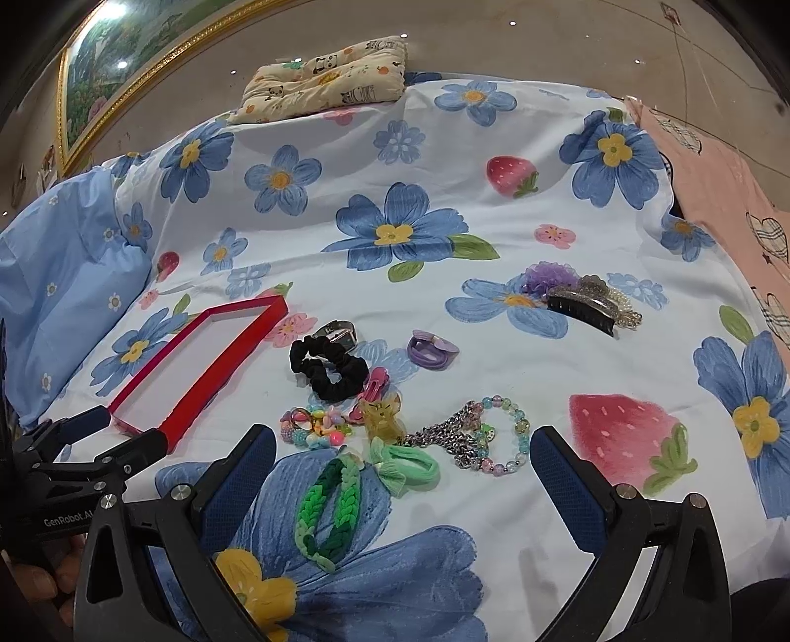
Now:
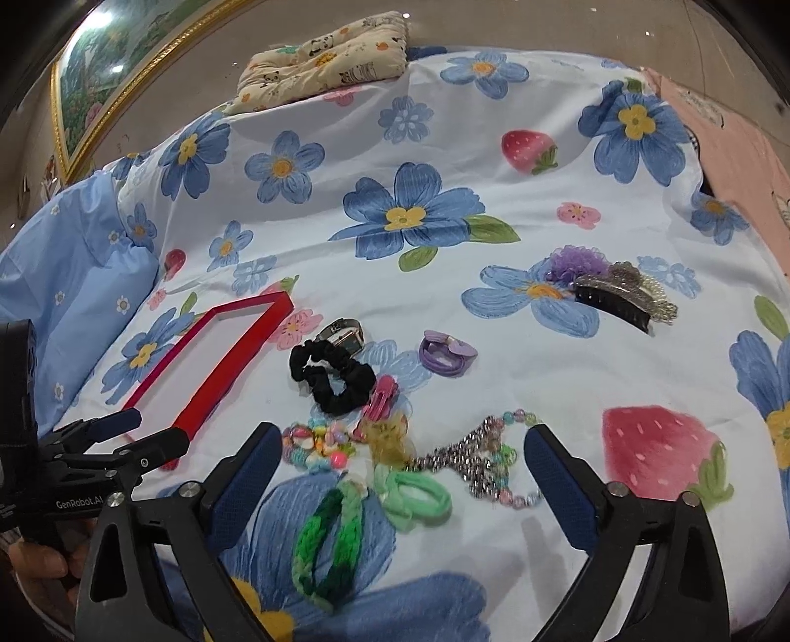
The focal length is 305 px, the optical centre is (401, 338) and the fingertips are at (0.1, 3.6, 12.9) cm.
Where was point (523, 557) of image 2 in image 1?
[506, 515]
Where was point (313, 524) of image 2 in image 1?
[315, 491]
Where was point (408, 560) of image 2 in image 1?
[403, 519]
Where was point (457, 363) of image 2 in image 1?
[441, 358]
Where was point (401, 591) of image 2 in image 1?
[398, 546]
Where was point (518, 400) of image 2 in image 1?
[495, 388]
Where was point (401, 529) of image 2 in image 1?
[396, 493]
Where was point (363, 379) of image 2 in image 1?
[357, 371]
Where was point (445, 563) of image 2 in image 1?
[436, 520]
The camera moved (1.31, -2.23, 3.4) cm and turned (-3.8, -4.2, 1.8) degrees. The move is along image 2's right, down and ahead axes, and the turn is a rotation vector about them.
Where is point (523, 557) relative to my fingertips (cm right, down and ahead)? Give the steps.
Same point in image 1: (506, 515)
Lens distortion: too large to triangulate
Estimated depth ≈ 12.2 cm
Right of the camera ≈ 6.5 cm
Down from the camera ≈ 11.7 cm
From the fingertips = (right, down, depth) - fingertips = (6.5, 11.7, 12.2) - (0.1, 3.6, 12.9) = (6.4, 8.1, -0.7) cm
Would the fingertips close on that exact spot? no
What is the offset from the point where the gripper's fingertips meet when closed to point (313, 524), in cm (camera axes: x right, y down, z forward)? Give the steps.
Same point in image 1: (315, 491)
Lens distortion: too large to triangulate
Estimated depth ≈ 15.5 cm
Right of the camera ≈ -5.3 cm
Down from the camera ≈ 11.3 cm
From the fingertips = (right, down, depth) - fingertips = (-5.3, 11.3, 15.5) - (0.1, 3.6, 12.9) = (-5.4, 7.7, 2.6) cm
Would the fingertips close on that exact spot? no
